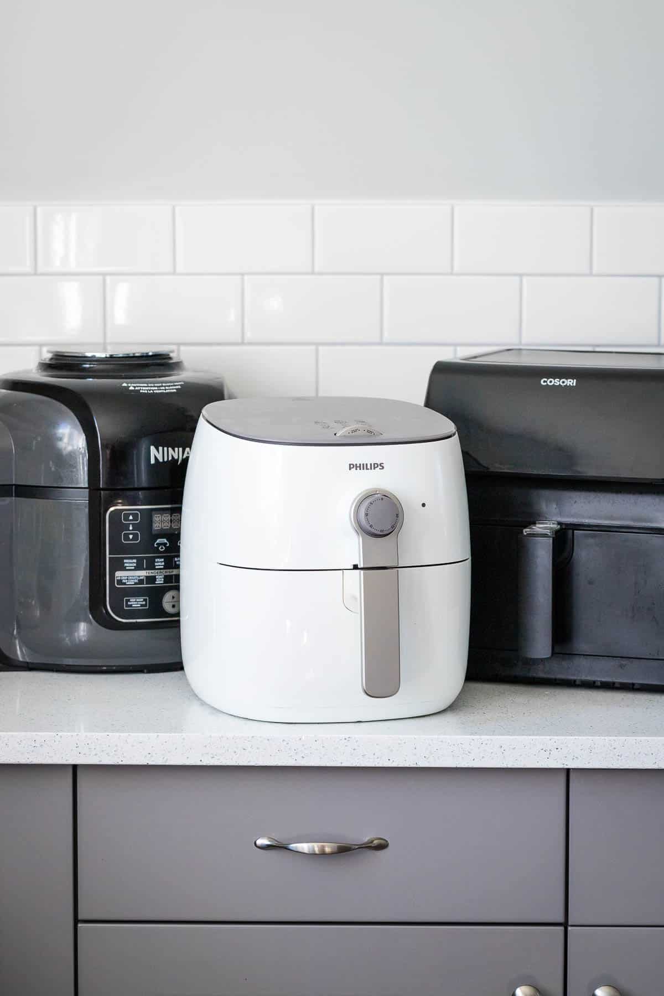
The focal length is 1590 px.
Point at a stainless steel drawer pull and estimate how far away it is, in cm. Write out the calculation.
Position in the image: (322, 845)
Edges: (254, 843), (387, 845)
Size in pixels = √((387 - 254)² + (845 - 843)²) = 133 px
Actual size ≈ 12.2 cm
Distance from the camera = focal length × actual size / size in pixels = 1590 × 12.2 / 133 = 145.8 cm
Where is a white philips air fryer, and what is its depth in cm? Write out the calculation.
Position in the image: (323, 559)
Edges: (315, 400), (332, 720)
Size in pixels = √((332 - 315)² + (720 - 400)²) = 320 px
Actual size ≈ 29.4 cm
Distance from the camera = focal length × actual size / size in pixels = 1590 × 29.4 / 320 = 146.1 cm
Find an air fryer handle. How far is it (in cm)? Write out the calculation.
Position in the image: (537, 590)
Edges: (534, 657), (539, 522)
Size in pixels = √((539 - 534)² + (657 - 522)²) = 135 px
Actual size ≈ 13.0 cm
Distance from the camera = focal length × actual size / size in pixels = 1590 × 13.0 / 135 = 153.1 cm
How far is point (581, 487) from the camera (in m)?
1.546
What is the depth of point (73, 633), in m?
1.614
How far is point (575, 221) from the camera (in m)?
1.927
